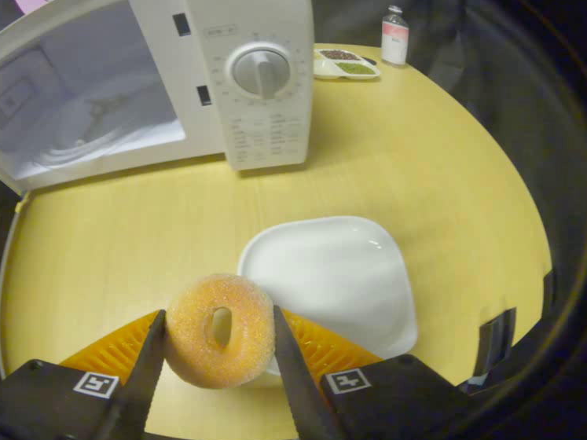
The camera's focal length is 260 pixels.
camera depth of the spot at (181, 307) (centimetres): 12
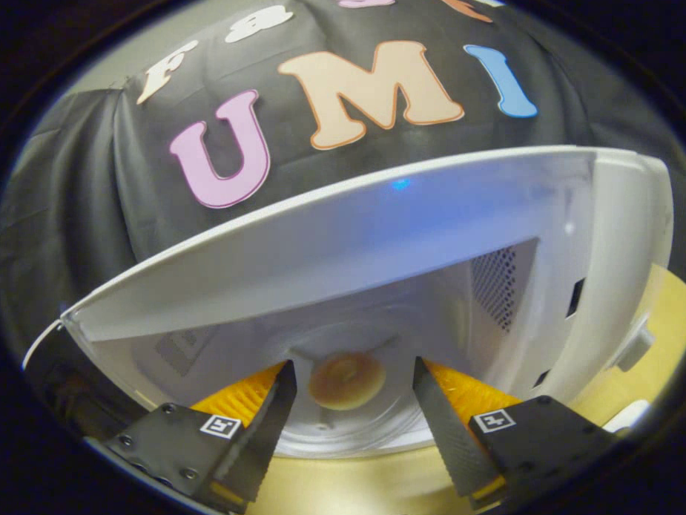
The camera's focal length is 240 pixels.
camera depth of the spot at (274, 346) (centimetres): 29
